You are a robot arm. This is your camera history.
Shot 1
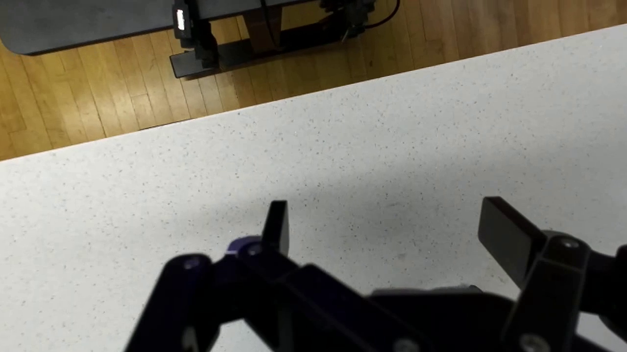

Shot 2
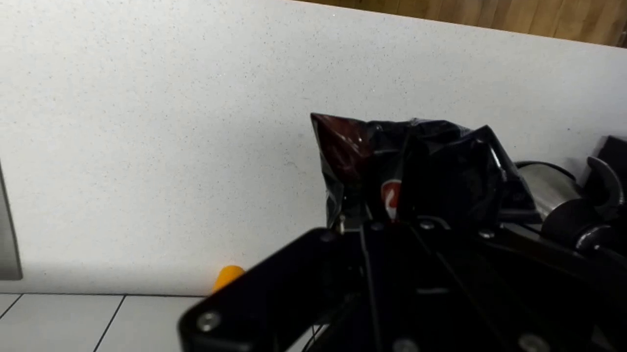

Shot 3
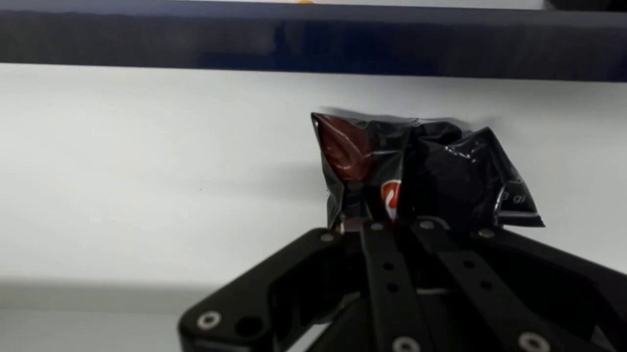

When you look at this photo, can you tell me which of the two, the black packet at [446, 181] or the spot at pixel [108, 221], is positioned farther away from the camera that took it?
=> spot at pixel [108, 221]
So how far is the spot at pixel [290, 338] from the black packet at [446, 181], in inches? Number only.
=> 4.0
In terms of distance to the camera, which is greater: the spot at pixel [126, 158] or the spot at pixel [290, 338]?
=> spot at pixel [126, 158]
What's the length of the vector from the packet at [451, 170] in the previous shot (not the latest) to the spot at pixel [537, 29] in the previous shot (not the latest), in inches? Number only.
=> 61.6
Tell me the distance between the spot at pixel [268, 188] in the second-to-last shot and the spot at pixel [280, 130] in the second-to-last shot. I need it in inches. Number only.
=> 4.8
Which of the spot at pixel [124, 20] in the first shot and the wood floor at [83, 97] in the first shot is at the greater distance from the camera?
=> wood floor at [83, 97] in the first shot
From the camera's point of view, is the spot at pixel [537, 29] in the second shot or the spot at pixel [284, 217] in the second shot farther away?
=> spot at pixel [537, 29] in the second shot
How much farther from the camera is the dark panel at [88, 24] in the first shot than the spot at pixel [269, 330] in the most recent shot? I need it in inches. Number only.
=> 17.1
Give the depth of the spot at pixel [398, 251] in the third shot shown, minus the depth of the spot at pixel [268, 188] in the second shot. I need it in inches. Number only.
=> -24.1
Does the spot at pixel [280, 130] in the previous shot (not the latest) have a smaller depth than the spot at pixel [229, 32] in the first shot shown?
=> Yes.
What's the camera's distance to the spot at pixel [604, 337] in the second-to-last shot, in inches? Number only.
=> 3.5
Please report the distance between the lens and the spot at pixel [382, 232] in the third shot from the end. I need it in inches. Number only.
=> 18.4
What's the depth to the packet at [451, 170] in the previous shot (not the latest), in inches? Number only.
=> 6.6
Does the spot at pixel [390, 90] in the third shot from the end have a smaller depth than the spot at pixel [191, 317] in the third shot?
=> No.
